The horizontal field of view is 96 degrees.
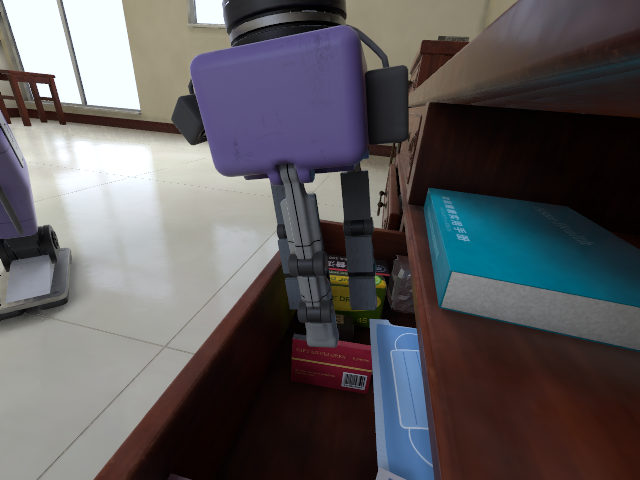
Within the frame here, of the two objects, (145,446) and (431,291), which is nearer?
(145,446)

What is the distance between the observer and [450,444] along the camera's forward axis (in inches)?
4.12

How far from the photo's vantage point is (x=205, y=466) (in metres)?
0.17

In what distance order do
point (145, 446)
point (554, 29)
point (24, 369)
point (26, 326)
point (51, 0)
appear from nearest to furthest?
point (554, 29) → point (145, 446) → point (24, 369) → point (26, 326) → point (51, 0)

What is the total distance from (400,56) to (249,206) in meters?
1.85

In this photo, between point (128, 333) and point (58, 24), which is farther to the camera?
point (58, 24)

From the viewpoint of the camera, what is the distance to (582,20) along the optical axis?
2.75 inches

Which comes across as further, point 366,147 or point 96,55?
point 96,55

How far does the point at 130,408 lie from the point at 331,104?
0.42 metres

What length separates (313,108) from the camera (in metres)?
0.13

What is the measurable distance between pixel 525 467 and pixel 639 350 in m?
0.12

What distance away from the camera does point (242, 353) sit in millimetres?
203

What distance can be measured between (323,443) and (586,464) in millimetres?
165

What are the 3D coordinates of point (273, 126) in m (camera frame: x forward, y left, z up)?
(0.133, 0.021, 0.052)

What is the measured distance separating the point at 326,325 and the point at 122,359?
1.261ft

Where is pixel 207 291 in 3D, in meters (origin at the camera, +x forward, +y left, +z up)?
(0.578, 0.225, -0.103)

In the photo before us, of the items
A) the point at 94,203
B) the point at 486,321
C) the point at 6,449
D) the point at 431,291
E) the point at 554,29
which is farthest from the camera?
the point at 94,203

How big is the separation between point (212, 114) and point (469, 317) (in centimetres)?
17.8

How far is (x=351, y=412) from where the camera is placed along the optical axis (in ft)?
0.79

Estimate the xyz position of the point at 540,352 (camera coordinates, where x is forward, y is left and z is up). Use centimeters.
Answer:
(14.9, -11.4, -5.8)

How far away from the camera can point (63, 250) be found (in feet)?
2.08

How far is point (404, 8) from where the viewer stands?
202.3cm

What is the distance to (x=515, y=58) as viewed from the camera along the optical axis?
106 mm
